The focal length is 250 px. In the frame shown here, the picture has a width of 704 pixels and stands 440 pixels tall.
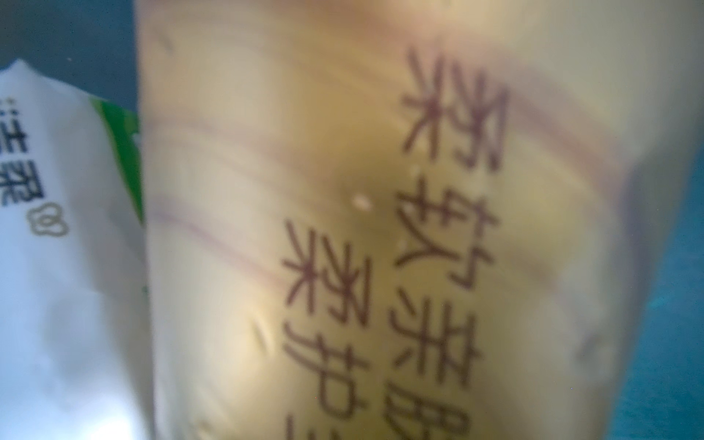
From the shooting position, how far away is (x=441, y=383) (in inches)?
2.09

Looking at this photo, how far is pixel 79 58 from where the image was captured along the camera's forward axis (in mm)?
102

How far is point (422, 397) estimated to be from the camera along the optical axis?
0.170 ft
